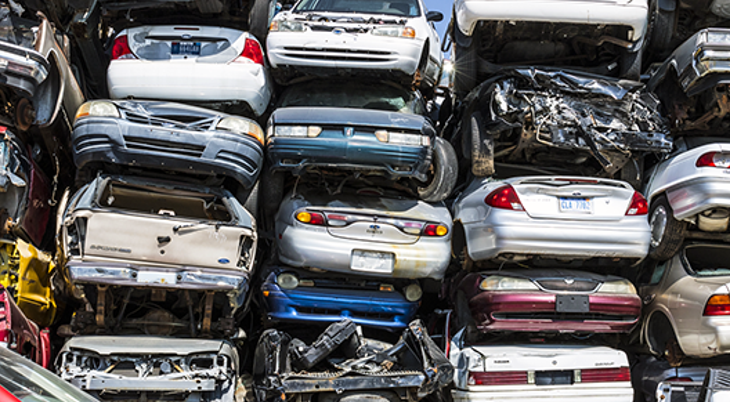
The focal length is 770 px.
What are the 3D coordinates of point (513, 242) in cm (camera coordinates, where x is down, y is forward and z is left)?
(39, 721, -139)

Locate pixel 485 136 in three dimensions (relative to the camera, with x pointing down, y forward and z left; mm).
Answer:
(-686, 8135, -1279)

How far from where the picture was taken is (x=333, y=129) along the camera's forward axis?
7576 millimetres

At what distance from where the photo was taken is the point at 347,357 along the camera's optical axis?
7193 mm

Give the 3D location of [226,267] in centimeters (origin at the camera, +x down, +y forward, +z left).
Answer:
(58, 681, 121)

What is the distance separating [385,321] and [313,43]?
2970 millimetres

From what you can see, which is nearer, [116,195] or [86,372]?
[86,372]

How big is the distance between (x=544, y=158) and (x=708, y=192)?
1958 mm

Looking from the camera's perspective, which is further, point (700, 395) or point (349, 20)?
point (349, 20)

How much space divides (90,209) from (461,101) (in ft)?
15.2

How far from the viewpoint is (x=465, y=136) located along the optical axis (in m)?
8.50

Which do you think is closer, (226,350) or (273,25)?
(226,350)

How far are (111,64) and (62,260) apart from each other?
96.4 inches

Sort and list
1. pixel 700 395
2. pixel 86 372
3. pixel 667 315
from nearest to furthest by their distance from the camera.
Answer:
1. pixel 700 395
2. pixel 86 372
3. pixel 667 315

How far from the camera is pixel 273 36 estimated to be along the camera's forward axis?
828 centimetres

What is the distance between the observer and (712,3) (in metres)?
9.22

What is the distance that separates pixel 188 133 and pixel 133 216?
97 centimetres

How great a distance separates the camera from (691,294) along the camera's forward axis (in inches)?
285

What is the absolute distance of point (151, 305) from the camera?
744 centimetres

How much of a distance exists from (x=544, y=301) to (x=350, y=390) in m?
1.95

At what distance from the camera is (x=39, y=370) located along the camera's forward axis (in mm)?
4786

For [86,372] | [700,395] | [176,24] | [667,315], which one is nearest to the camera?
[700,395]

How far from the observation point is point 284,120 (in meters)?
7.66
